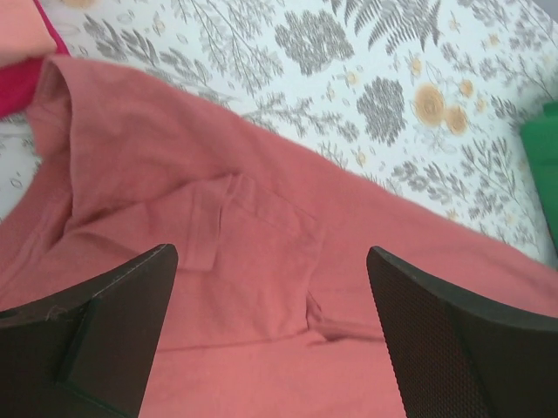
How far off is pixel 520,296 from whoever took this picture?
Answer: 41.8 centimetres
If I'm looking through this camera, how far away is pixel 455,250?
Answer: 36.8 centimetres
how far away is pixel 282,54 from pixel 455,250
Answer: 27.1 centimetres
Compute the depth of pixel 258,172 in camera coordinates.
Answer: 27.6 centimetres
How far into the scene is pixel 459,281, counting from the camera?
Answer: 37.4 centimetres
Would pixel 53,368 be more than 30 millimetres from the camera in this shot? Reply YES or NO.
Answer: YES
